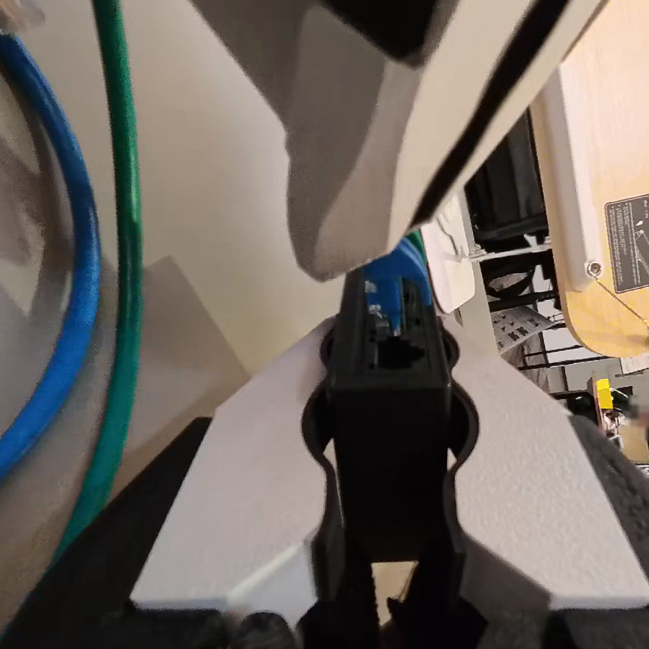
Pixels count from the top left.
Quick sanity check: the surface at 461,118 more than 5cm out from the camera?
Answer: Yep
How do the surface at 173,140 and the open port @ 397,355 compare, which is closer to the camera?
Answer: open port @ 397,355
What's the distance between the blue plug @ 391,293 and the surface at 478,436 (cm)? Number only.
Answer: 3.6
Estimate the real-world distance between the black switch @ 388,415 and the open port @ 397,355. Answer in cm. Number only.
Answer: 1.6
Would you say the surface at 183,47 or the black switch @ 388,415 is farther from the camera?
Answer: surface at 183,47
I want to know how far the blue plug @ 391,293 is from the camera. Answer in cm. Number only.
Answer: 10.2
